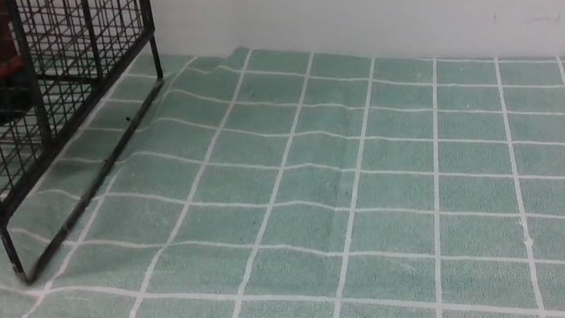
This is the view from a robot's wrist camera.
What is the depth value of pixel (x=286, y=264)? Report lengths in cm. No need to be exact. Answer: Approx. 37 cm
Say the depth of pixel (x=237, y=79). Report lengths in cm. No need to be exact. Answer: Approx. 56 cm
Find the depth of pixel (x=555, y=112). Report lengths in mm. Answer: Approx. 475 mm
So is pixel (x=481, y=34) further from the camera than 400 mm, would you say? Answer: Yep
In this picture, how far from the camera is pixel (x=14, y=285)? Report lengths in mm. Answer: Approx. 379 mm
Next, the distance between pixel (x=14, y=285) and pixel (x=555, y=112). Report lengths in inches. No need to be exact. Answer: Approx. 14 in
